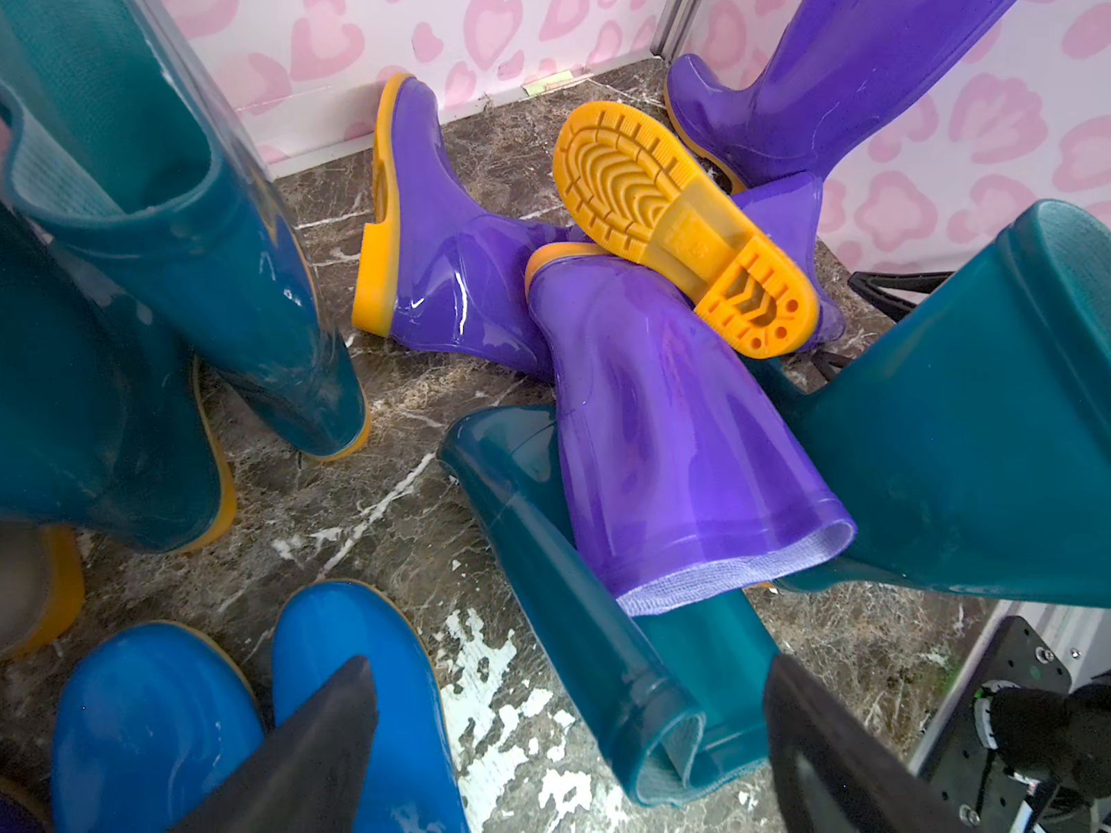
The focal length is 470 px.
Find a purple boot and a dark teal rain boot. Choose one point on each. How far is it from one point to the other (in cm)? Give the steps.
Purple boot: pixel (705, 510), depth: about 25.4 cm
Dark teal rain boot: pixel (191, 227), depth: about 11.9 cm
Offset in the image plane: about 19.5 cm
Depth offset = 25.4 - 11.9 = 13.5 cm
Straight-line distance = sqrt(offset in the image plane^2 + depth offset^2) = sqrt(19.5^2 + 13.5^2) = 23.7 cm
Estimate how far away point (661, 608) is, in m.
0.247
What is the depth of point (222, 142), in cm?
12.1
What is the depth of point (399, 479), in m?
0.363
